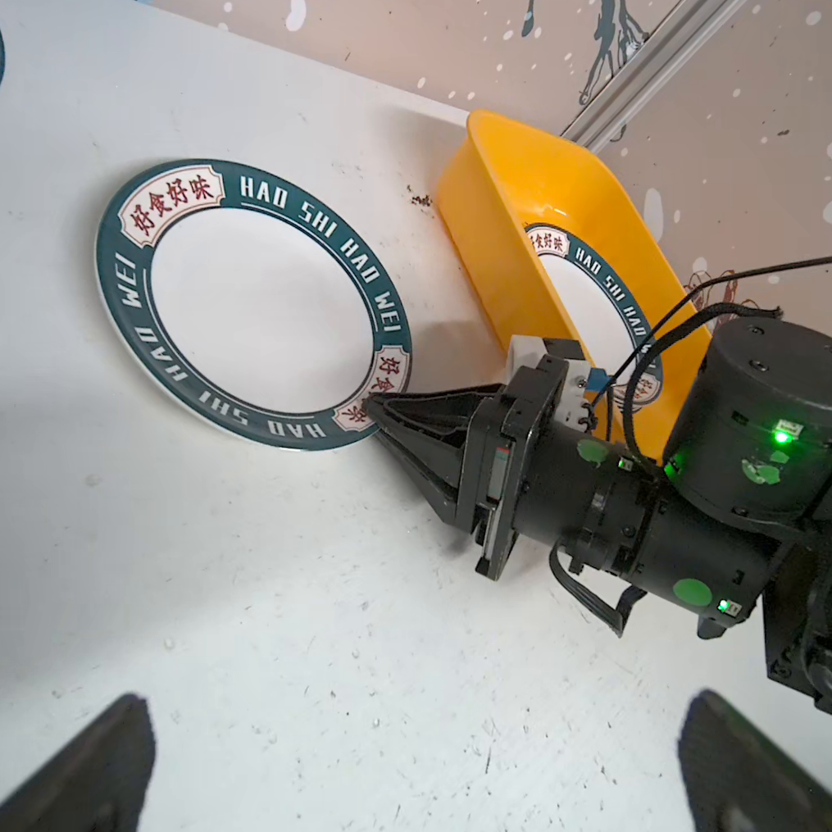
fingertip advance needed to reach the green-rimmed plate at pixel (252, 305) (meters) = 0.242
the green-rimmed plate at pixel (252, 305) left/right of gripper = left
